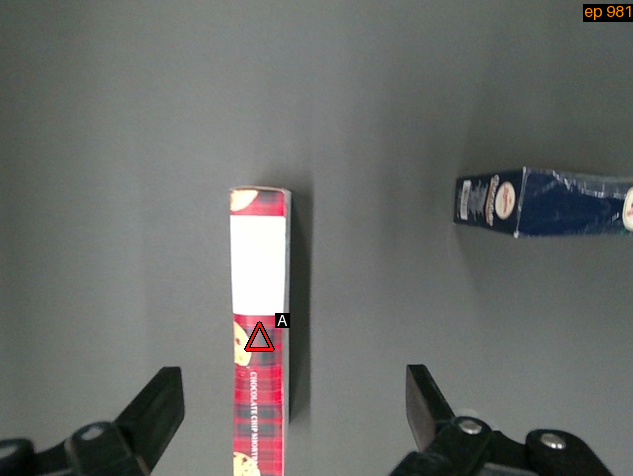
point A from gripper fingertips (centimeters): 13.1
